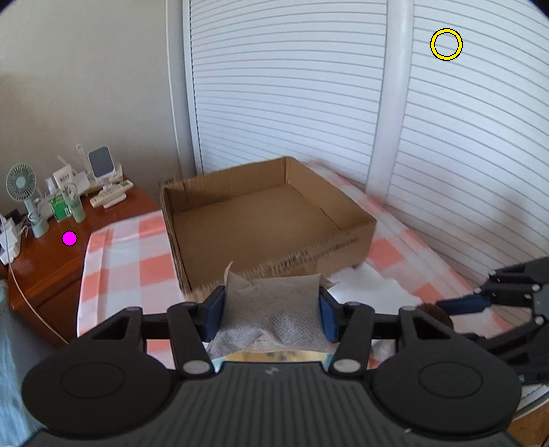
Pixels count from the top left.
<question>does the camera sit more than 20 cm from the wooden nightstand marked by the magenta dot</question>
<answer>yes</answer>
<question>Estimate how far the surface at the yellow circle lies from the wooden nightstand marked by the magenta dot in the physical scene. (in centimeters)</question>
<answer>90 cm</answer>
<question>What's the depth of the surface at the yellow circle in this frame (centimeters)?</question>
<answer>26 cm</answer>
